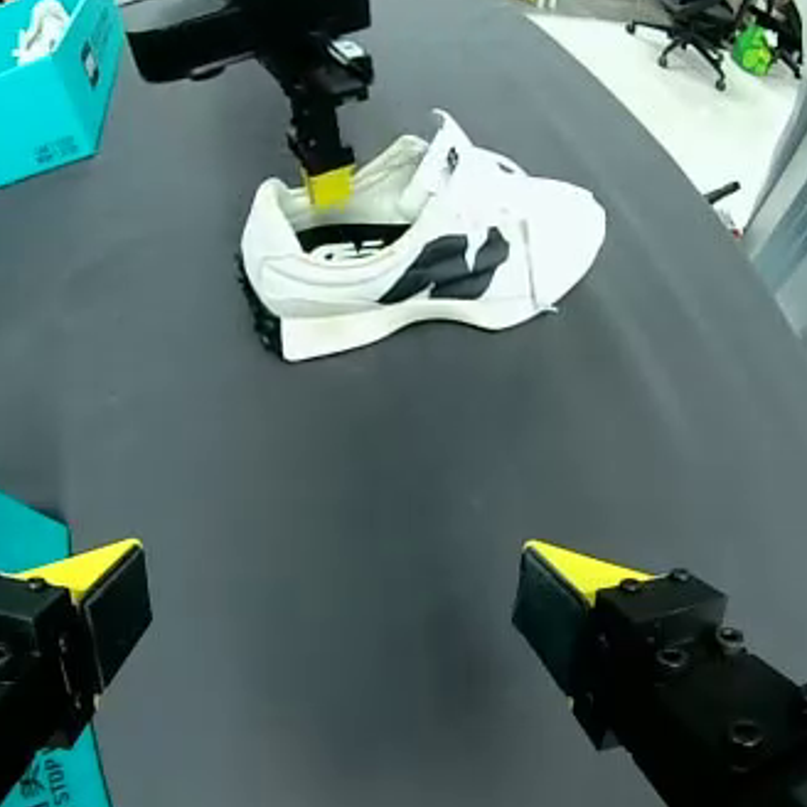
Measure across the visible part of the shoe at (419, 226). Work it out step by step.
Physical size ≈ 12.9 cm
Edge pixels: (406, 136), (434, 318)
Size in the image = √((434 - 406)² + (318 - 136)²) = 184 px
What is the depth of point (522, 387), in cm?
35.1
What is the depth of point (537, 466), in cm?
32.1
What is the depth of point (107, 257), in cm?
43.0
